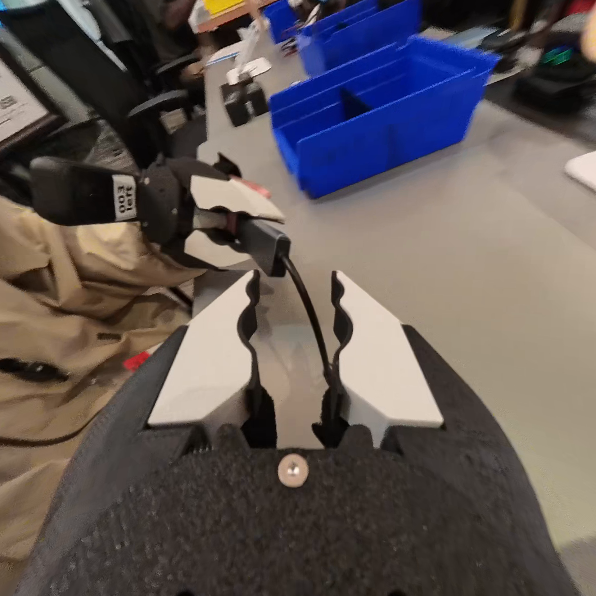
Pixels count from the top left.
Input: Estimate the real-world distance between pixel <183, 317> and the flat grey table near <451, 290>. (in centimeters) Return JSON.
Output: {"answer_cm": 37.7}
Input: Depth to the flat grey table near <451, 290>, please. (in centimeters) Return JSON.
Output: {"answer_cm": 27.5}
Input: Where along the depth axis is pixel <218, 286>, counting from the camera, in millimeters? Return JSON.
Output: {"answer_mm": 368}
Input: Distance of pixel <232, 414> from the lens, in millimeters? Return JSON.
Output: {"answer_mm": 68}
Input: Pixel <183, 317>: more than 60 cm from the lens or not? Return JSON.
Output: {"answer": false}
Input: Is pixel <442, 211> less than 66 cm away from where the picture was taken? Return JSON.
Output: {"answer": true}
